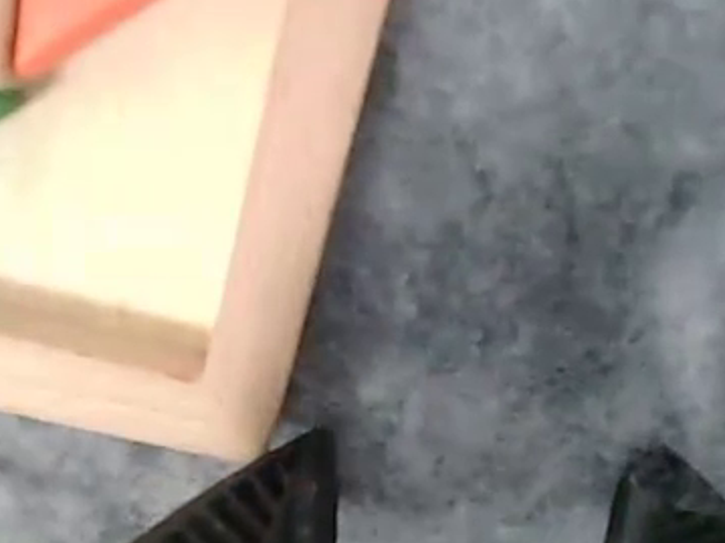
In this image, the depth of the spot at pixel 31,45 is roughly 9.5 cm.
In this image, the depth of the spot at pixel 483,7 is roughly 10.0 cm.
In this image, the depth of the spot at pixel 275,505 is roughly 10.6 cm.
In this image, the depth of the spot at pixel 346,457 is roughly 11.7 cm.
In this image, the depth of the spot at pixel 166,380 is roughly 10.7 cm.
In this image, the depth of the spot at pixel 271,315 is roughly 10.4 cm.
